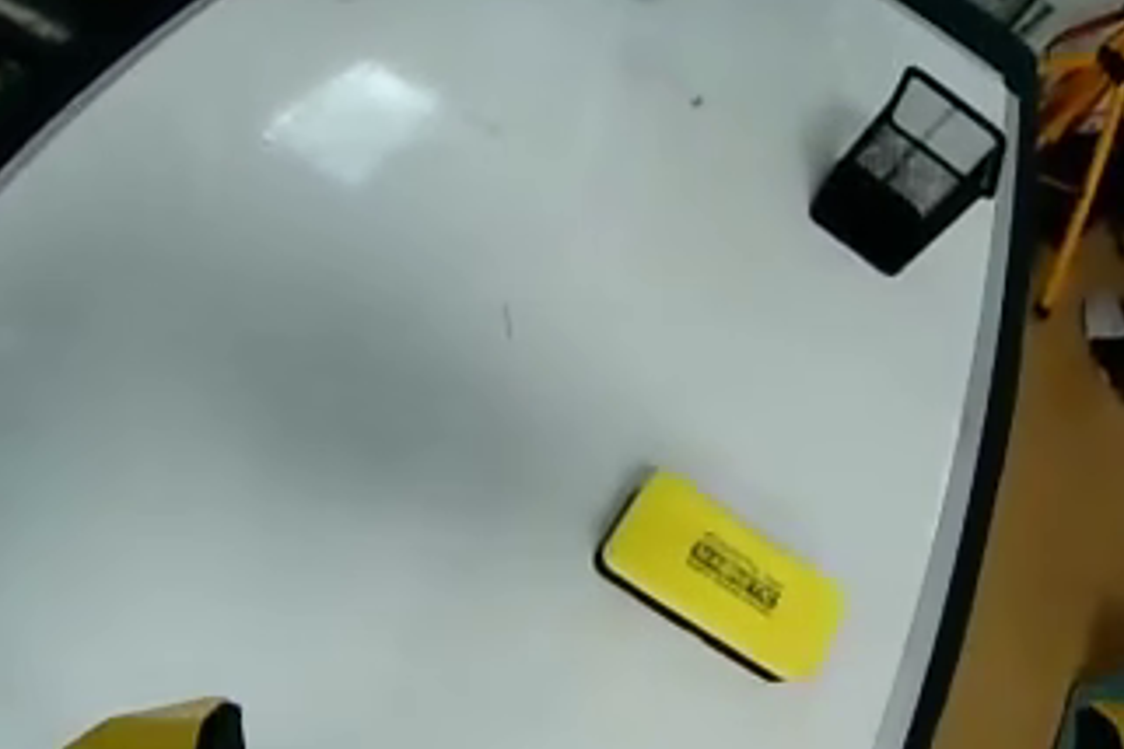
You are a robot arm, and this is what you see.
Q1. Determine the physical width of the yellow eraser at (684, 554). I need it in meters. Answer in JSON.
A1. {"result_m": 0.05}

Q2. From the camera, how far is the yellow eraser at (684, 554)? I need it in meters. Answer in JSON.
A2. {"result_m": 0.31}

